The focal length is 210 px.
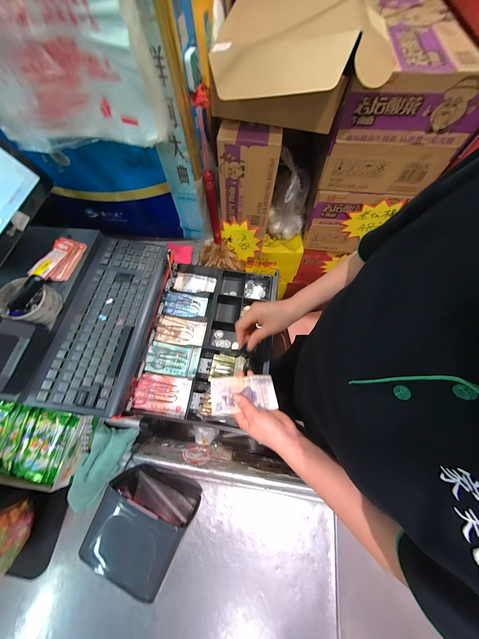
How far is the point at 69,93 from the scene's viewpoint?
35.1 centimetres

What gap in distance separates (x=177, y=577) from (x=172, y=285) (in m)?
0.607

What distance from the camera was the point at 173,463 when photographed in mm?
437

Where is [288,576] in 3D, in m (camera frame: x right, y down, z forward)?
(0.087, 0.463, 0.374)

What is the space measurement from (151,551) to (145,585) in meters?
0.038

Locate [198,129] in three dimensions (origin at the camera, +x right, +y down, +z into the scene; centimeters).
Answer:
(-8.8, -40.6, 44.6)

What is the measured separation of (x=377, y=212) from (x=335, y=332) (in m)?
0.521

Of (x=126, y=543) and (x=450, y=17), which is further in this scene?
(x=450, y=17)

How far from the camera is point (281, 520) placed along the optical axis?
414mm

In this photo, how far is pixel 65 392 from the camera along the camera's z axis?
37.6 cm

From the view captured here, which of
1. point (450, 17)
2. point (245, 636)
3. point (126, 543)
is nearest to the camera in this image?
point (126, 543)

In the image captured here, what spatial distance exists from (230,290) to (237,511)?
1.594 ft

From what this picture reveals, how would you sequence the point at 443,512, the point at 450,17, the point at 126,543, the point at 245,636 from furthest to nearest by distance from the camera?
the point at 450,17, the point at 245,636, the point at 126,543, the point at 443,512

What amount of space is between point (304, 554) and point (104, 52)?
2.923 ft

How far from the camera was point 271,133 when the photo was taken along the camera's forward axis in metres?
0.437

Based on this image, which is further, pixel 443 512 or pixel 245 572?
pixel 245 572

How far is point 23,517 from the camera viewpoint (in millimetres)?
375

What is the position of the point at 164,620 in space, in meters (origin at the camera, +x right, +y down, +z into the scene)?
(-0.133, 0.531, 0.367)

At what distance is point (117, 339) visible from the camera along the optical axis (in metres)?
0.423

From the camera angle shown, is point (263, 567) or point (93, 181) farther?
point (93, 181)

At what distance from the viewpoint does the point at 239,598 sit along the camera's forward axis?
0.372 m

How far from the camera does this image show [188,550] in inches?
15.79

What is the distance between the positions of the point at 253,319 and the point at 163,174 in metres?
0.431
